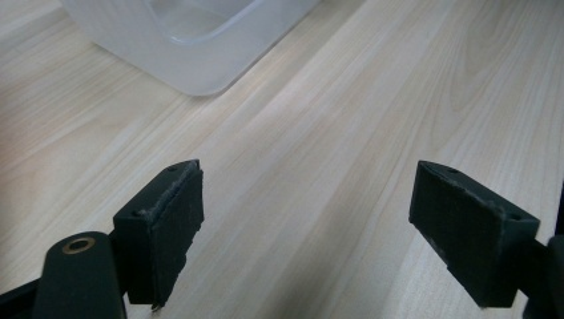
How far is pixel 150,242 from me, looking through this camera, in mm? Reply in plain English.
I'd estimate 62 mm.
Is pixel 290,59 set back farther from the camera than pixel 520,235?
yes
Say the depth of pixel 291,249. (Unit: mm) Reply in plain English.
Around 144 mm.
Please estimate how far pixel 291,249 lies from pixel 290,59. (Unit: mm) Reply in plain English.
Looks like 140 mm.
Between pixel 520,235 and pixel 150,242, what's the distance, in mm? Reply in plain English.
The distance is about 82 mm.
